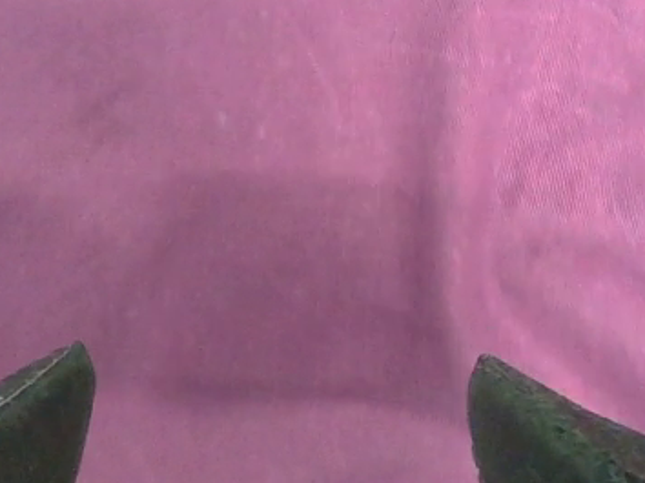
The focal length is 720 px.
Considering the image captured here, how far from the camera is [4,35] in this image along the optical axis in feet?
0.541

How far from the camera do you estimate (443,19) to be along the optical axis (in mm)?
159

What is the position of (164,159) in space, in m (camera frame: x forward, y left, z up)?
(0.168, 0.037, 0.019)

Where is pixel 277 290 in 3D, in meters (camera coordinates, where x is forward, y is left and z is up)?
(0.173, 0.011, -0.012)

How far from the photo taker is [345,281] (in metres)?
0.171

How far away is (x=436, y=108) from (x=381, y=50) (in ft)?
0.058

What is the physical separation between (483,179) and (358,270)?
3.6cm

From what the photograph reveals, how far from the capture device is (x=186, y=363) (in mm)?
177

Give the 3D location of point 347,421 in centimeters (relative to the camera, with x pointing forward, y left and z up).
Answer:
(17.8, -0.6, -4.5)

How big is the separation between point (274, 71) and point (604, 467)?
0.111 meters

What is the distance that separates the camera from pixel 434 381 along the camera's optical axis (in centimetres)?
17.5

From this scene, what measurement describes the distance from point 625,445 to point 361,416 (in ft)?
0.298

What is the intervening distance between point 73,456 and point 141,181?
0.218 feet

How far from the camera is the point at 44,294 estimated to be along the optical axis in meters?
0.176

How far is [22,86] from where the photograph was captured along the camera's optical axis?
167 millimetres

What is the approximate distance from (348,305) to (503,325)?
0.121ft

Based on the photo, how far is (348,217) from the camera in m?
0.169

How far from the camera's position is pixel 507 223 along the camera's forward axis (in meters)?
0.167
